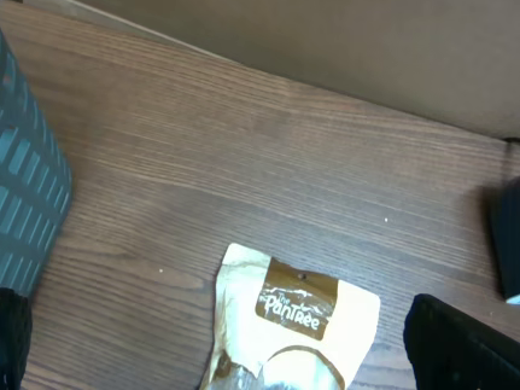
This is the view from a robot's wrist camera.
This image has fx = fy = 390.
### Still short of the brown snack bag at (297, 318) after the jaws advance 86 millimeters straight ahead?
Yes.

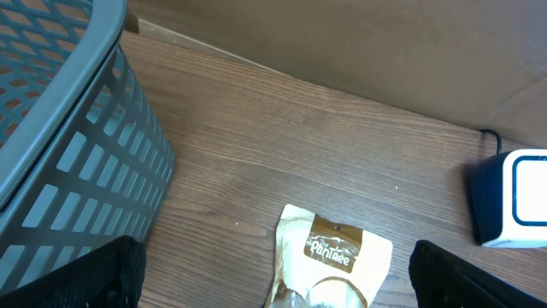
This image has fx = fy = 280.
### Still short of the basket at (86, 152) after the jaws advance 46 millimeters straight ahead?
Yes.

